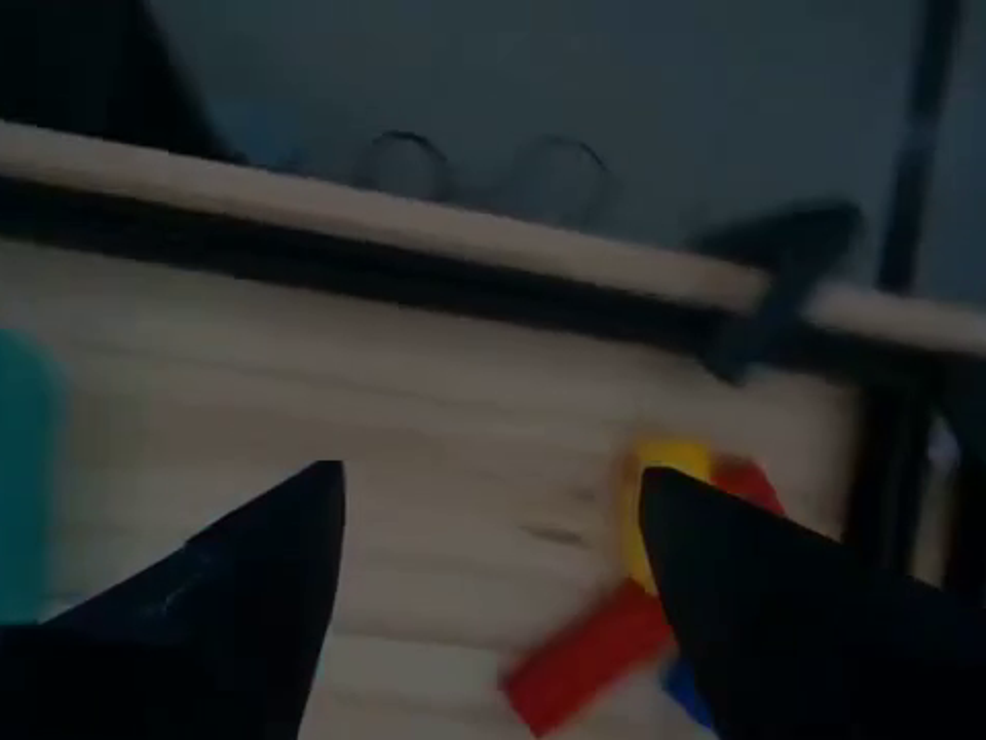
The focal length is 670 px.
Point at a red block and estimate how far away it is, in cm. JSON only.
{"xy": [621, 636], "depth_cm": 26.7}
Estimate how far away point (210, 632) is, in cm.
5.8
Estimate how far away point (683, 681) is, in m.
0.279
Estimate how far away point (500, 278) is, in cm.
25.5
